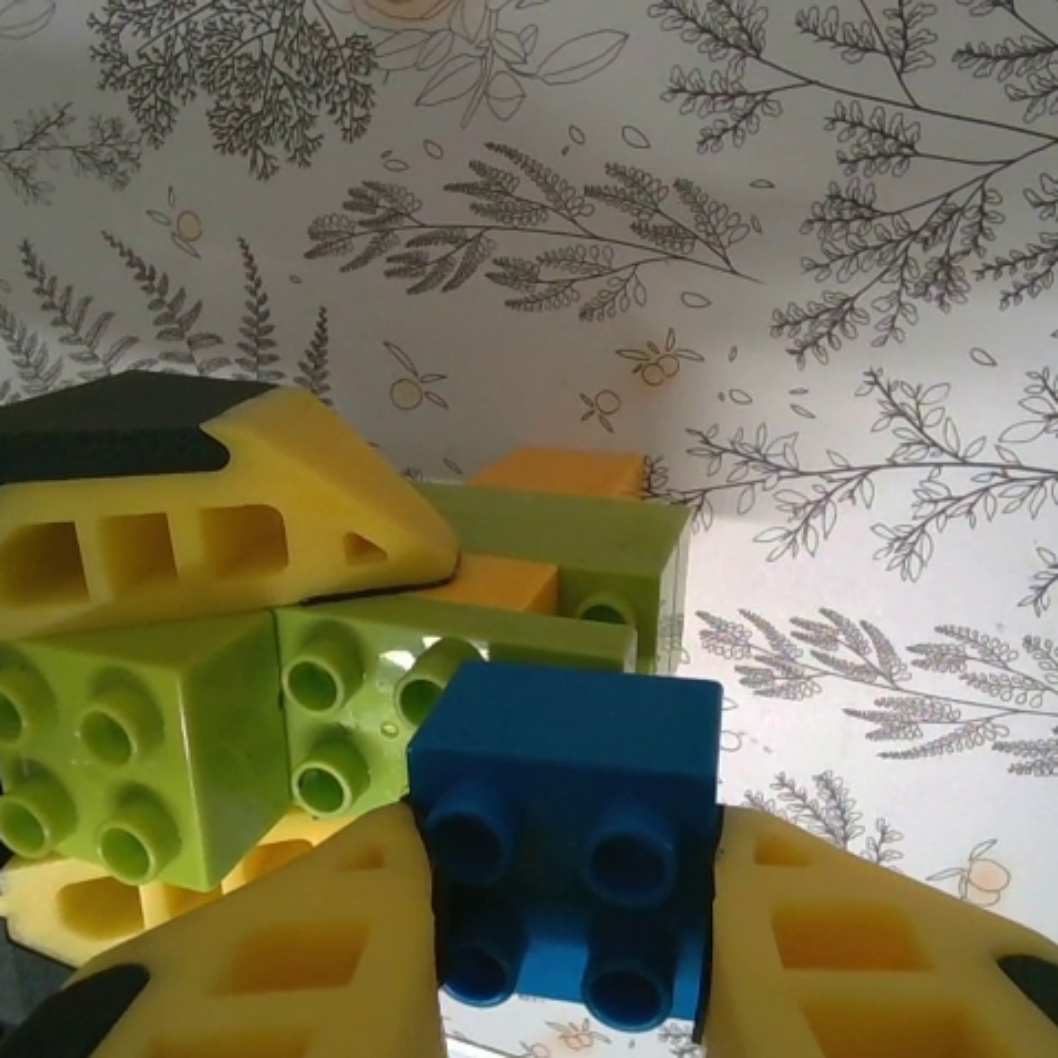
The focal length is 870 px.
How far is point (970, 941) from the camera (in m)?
0.064
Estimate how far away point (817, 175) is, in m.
0.178
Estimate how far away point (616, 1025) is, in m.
0.088
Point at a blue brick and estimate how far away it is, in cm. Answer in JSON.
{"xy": [576, 831], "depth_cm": 8.5}
